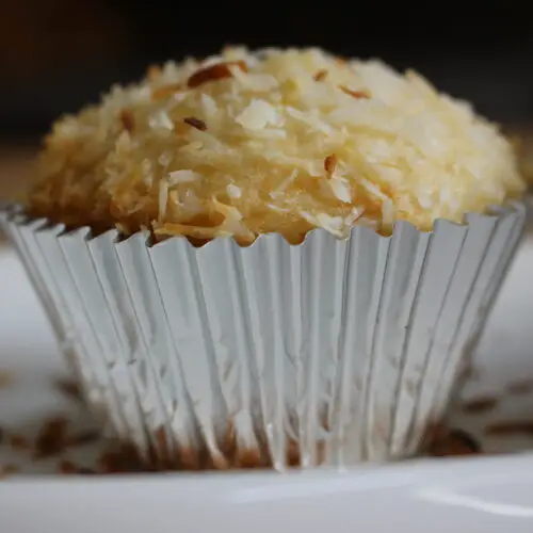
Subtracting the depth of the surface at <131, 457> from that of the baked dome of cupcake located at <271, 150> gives -1.0 inches.
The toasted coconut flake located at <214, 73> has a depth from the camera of 6.6 inches.
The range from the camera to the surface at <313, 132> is 6.0 inches.
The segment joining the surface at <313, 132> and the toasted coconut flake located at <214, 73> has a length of 0.8 inches.
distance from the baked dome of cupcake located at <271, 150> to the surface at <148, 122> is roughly 0.8 inches
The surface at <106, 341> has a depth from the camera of 6.5 inches.
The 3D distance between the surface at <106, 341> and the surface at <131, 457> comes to 0.9 inches.
